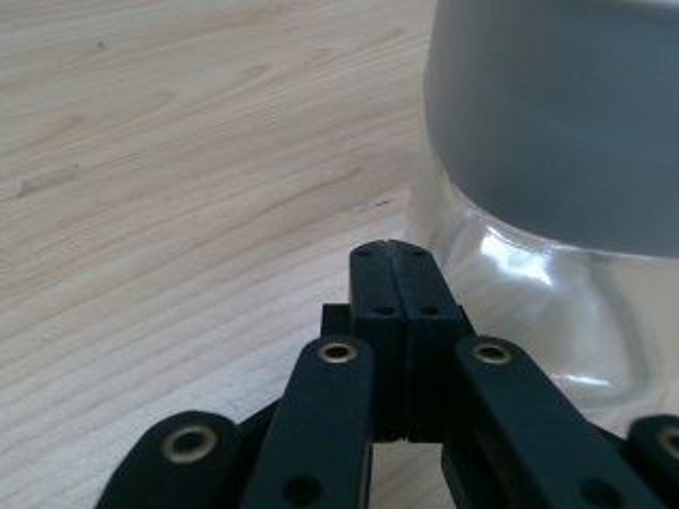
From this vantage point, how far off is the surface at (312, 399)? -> 6.3 centimeters
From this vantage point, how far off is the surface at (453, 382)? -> 7.4 centimeters
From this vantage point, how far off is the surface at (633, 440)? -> 5.6 centimeters
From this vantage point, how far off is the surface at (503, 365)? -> 7.0 centimeters
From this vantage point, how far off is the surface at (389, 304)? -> 8.8 centimeters
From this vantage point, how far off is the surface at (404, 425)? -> 8.7 centimeters
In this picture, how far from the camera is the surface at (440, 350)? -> 8.3 centimeters
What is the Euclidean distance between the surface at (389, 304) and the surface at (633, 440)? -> 4.4 centimeters
